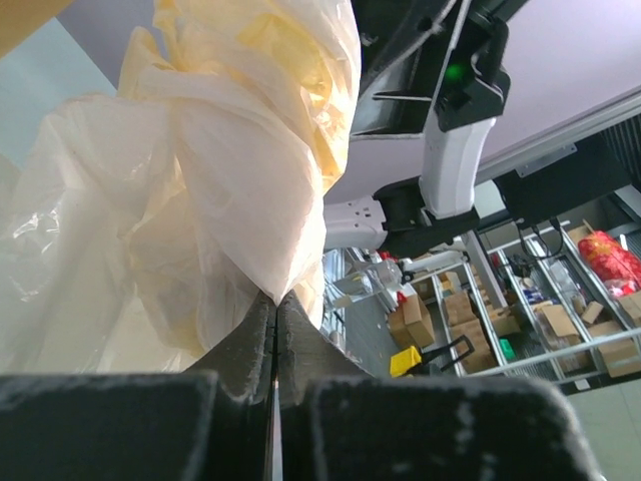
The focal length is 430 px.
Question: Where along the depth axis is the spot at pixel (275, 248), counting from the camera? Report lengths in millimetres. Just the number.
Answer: 133

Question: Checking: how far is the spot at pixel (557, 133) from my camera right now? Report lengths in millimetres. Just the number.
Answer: 792

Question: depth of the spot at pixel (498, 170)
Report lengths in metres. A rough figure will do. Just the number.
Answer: 0.83

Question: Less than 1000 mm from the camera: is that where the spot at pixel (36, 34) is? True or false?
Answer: true

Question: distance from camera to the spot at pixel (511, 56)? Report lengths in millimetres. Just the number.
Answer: 716

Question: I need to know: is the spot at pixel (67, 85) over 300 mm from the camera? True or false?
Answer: true

